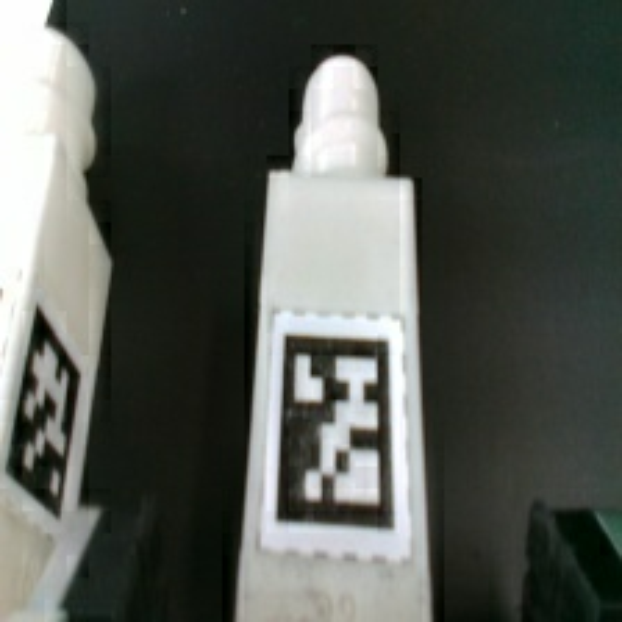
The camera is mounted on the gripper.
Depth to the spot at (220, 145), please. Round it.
0.13m
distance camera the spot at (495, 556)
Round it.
0.10m
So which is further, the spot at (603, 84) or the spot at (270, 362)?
The spot at (603, 84)
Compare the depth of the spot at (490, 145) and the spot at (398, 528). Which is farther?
The spot at (490, 145)
